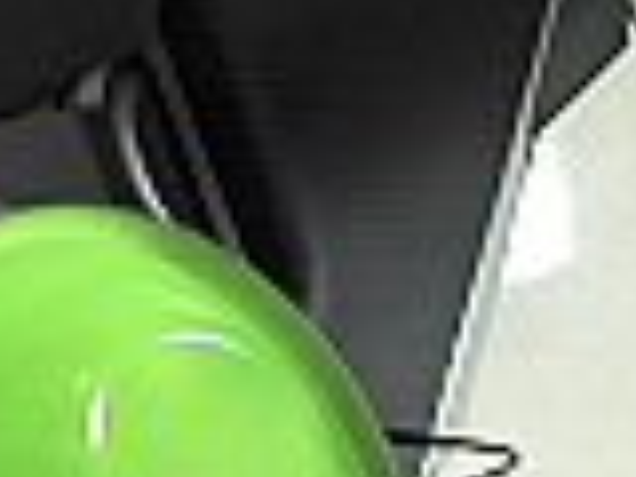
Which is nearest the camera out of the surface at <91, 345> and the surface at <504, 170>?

the surface at <91, 345>

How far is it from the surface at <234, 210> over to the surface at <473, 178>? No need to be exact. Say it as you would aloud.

thirteen centimetres

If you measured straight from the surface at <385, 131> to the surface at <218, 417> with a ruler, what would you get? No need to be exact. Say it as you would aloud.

twenty-four centimetres

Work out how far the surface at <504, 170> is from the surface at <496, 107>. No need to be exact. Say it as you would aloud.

three centimetres

